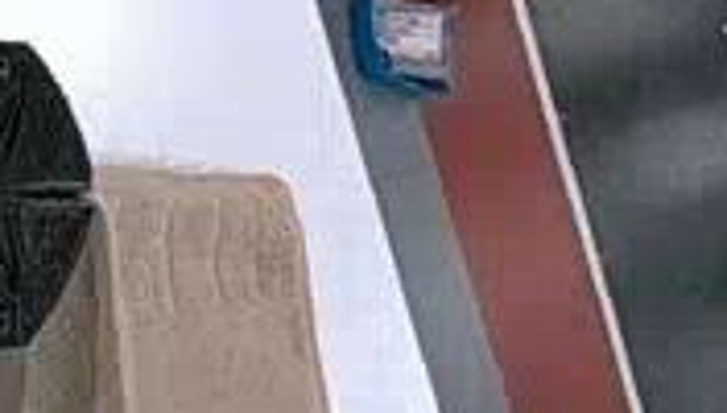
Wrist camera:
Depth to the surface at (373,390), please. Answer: 54 centimeters from the camera.
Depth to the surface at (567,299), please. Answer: 282 centimeters from the camera.
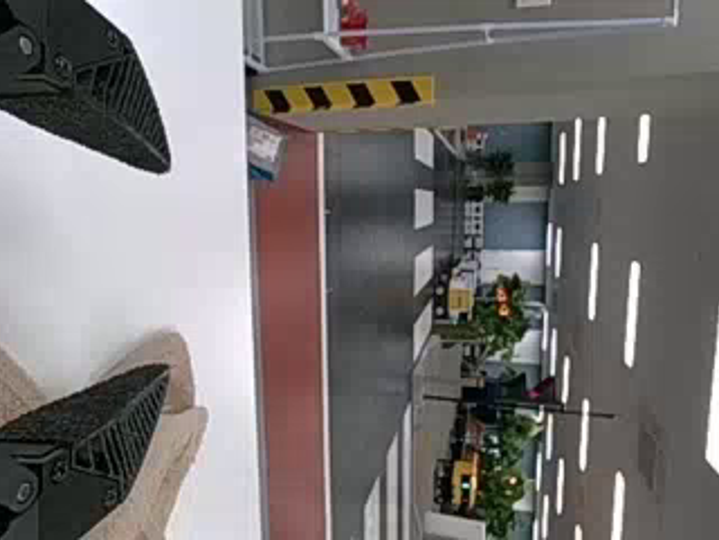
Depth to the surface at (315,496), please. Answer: 309 centimeters from the camera.
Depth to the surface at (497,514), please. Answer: 978 centimeters from the camera.
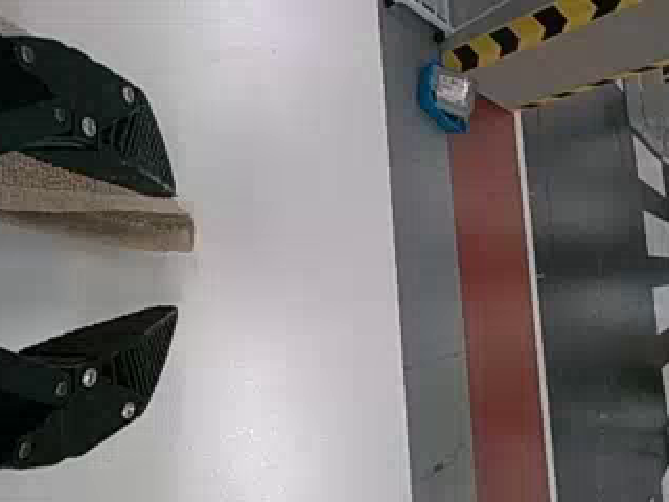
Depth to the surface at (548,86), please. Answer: 236 centimeters from the camera.
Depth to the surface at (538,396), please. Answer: 258 centimeters from the camera.
